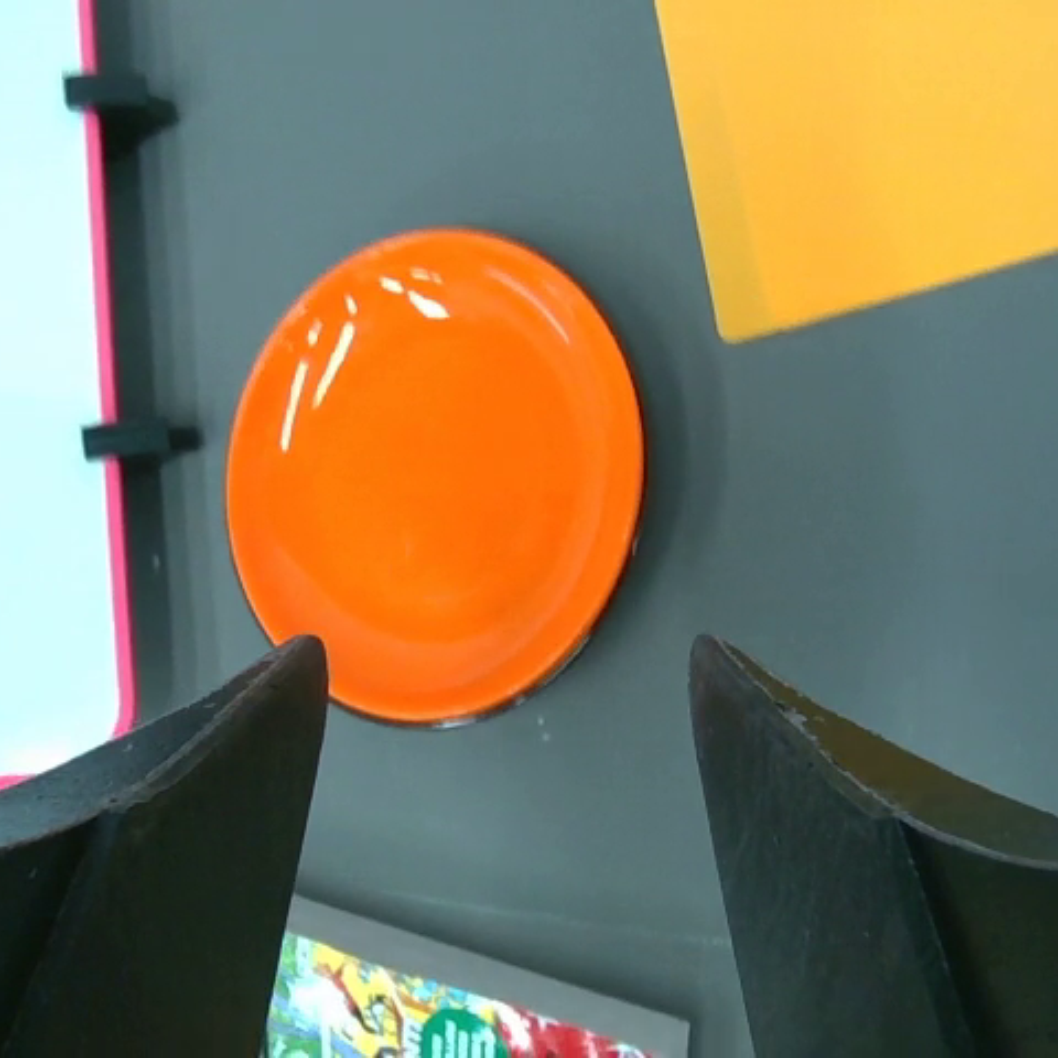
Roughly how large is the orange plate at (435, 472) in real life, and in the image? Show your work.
Actual size ≈ 15.1 cm
Edge pixels: (436, 230), (436, 721)
Size in the image = 721 - 230 = 491 px
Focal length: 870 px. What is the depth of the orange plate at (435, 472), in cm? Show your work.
Distance from the camera = focal length * actual size / size in the image = 870 * 15.1 / 491 = 26.8 cm
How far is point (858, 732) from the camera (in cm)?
10.0
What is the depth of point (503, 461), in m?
0.27
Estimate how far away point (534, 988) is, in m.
0.26
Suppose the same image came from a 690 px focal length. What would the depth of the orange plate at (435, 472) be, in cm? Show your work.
Distance from the camera = focal length * actual size / size in the image = 690 * 15.1 / 491 = 21.2 cm
